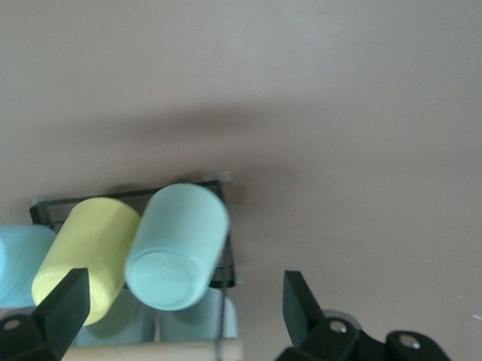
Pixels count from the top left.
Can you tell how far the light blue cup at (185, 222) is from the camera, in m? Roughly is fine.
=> 0.24
